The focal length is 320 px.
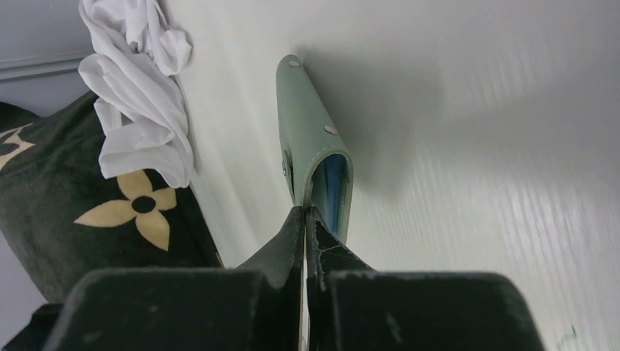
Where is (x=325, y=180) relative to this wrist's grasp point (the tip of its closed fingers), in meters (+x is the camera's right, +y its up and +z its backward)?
(0.010, 0.015, -0.005)

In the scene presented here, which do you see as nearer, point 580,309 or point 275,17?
point 580,309

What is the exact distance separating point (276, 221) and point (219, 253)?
287 mm

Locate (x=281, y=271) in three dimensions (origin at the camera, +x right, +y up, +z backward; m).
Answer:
(-0.006, -0.023, -0.076)

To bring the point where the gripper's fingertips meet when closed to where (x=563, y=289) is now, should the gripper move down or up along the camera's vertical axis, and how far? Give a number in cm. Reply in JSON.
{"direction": "down", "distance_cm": 3.1}

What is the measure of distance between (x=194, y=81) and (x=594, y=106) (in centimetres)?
35.1

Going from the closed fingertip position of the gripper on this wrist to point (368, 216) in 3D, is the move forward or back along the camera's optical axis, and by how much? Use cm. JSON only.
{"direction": "forward", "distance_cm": 6.4}

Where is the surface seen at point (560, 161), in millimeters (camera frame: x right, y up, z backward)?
(94, 5, -116)

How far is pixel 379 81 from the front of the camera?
16.6cm

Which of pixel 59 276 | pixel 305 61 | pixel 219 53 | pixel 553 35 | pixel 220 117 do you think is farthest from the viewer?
pixel 59 276

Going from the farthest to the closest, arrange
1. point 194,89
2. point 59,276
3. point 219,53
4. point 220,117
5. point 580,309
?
point 59,276, point 194,89, point 220,117, point 219,53, point 580,309

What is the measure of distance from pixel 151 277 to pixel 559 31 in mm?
135

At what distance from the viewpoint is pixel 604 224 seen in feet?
0.371

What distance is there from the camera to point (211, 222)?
1.758 ft

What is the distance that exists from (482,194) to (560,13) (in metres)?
0.075

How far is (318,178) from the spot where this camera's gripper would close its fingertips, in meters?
0.018

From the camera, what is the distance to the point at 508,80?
0.392 feet

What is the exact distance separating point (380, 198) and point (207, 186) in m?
0.342

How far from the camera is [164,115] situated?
39.9 cm

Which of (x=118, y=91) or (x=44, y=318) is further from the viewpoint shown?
(x=118, y=91)

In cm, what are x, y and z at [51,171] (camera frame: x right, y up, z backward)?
(-38.7, 0.8, -47.1)

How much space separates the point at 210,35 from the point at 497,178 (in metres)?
0.268

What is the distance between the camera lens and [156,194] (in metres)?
0.515

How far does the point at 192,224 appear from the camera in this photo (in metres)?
0.553

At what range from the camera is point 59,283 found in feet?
1.636

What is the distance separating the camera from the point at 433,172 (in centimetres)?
16.1

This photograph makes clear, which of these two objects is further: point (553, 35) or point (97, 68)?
point (97, 68)
